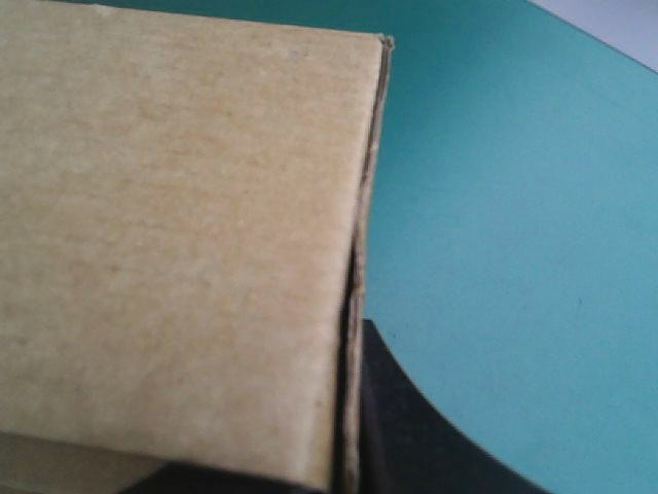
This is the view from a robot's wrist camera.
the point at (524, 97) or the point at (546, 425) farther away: the point at (524, 97)
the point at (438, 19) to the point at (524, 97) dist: 97 millimetres
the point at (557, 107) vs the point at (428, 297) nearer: the point at (428, 297)
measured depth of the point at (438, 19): 415 millimetres
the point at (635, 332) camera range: 309 millimetres
